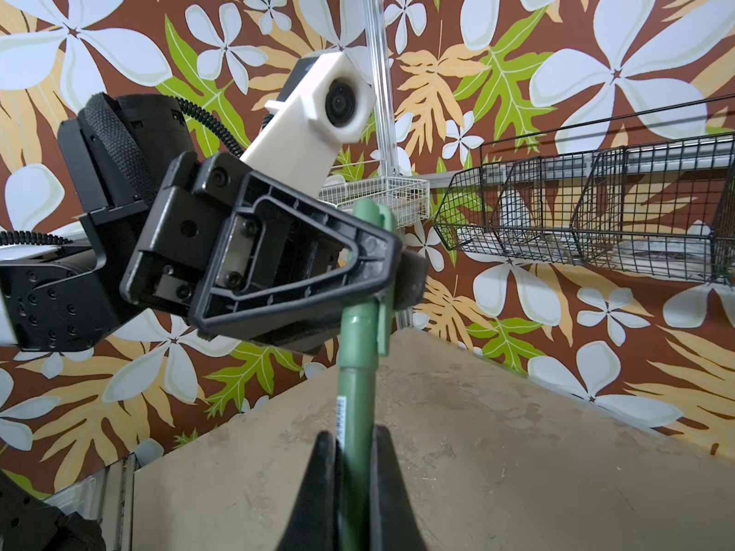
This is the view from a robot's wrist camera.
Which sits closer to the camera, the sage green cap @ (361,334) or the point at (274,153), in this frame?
The sage green cap @ (361,334)
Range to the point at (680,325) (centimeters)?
48.8 cm
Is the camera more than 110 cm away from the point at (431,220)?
No
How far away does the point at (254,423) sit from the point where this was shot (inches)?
24.9 in
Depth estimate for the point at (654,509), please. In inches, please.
16.4 in
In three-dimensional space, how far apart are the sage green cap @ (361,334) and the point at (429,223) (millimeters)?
747 mm
